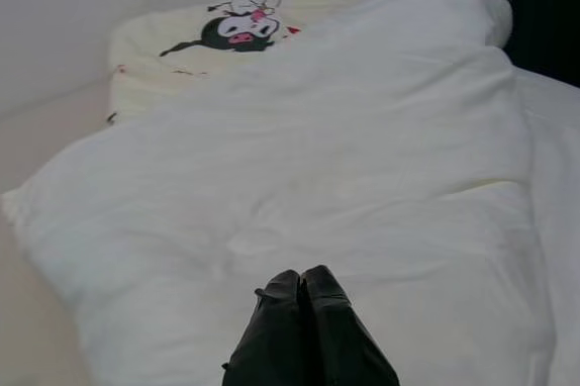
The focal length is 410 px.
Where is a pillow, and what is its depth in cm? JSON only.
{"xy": [365, 152], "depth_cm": 34.6}
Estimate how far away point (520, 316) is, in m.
0.218
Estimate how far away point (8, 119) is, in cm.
81.2
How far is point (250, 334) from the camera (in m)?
0.081
